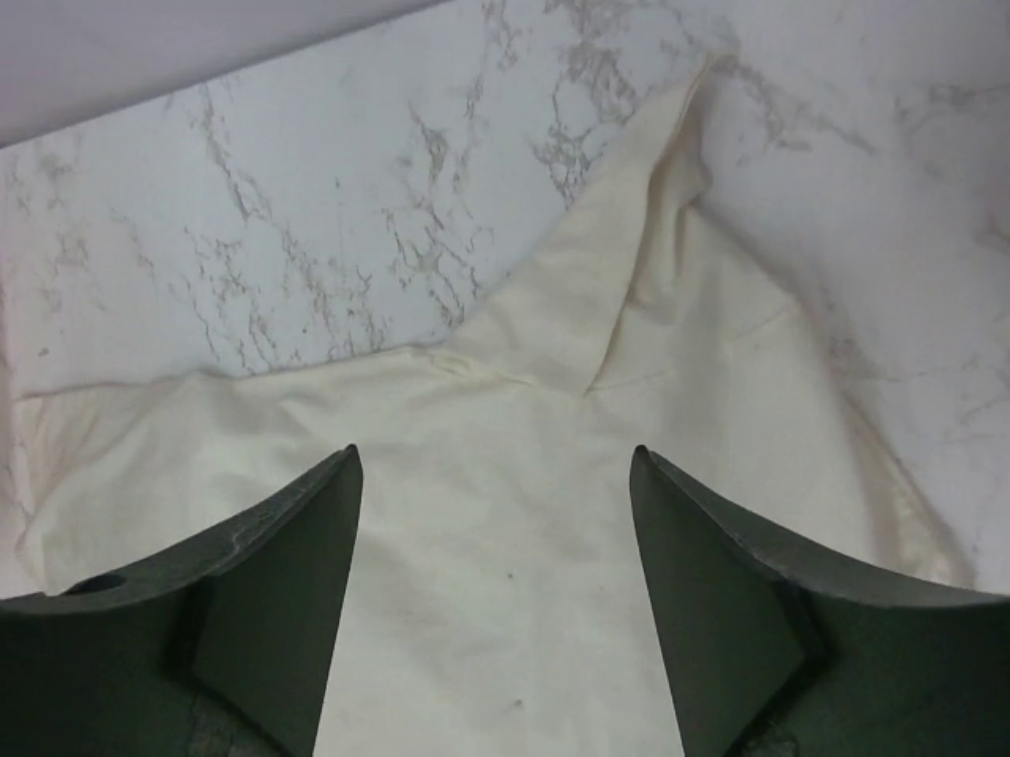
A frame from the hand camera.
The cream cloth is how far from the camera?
Approximately 35.8 centimeters.
